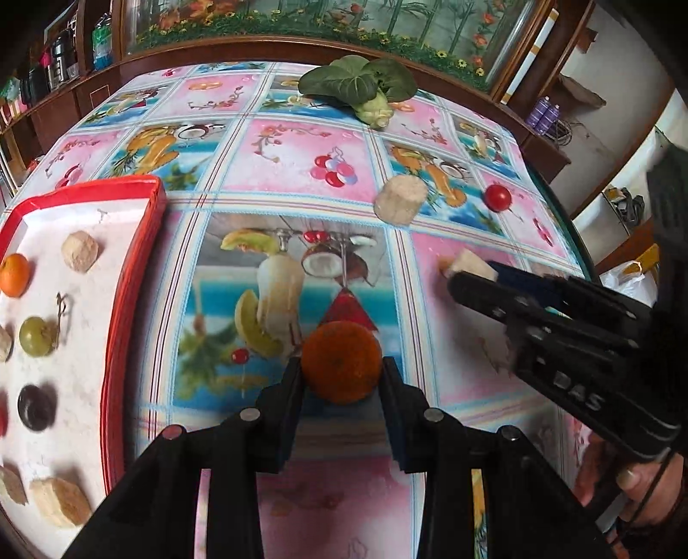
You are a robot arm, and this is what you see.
Less than 30 cm between the lens and the surface at 325,166? Write 1 for yes and 0 for no.
=> 1
Which is the far one, the surface at 198,165 or the surface at 161,489?
=> surface at 198,165
closer one? the surface at 283,201 / the surface at 460,220
=> surface at 283,201
